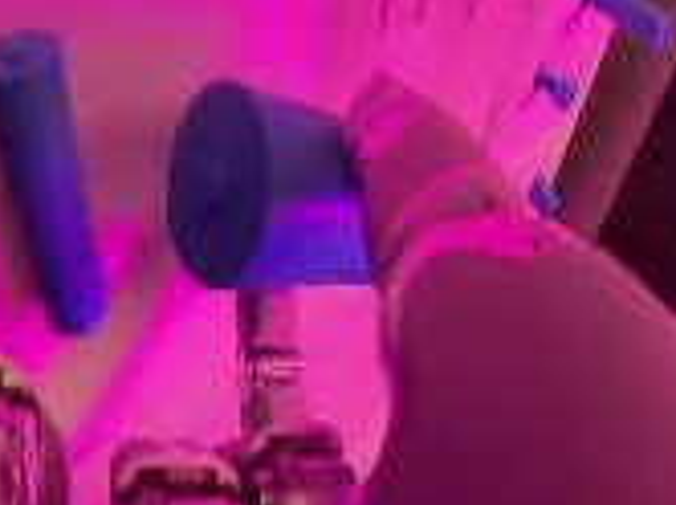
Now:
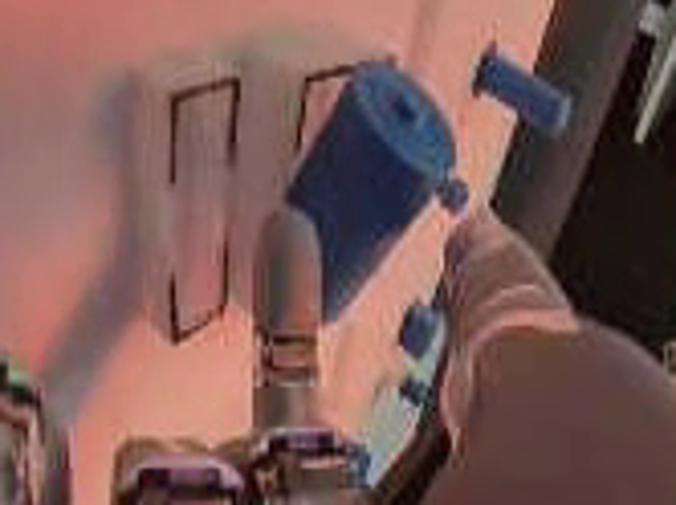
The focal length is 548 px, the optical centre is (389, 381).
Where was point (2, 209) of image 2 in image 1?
[252, 23]
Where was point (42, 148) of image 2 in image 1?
out of view
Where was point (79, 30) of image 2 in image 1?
out of view
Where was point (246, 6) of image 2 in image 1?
out of view
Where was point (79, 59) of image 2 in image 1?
out of view
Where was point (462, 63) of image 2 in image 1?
out of view
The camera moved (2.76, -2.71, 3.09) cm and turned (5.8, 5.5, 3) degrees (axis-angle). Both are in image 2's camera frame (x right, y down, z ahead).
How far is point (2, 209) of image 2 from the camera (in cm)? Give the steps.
In image 1: (252, 23)
Lens distortion: too large to triangulate
Depth: about 8.8 cm
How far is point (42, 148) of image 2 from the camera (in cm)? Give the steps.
In image 1: out of view, so can't triangulate
Depth: about 9.0 cm
